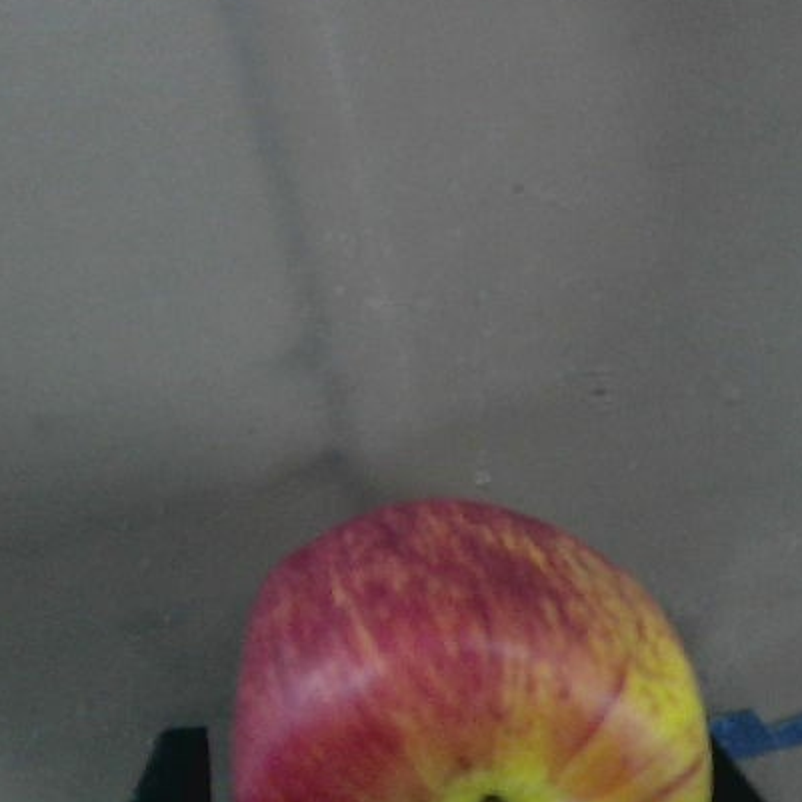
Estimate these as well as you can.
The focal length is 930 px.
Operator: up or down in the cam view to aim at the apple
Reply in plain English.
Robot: Go up to aim at the apple.
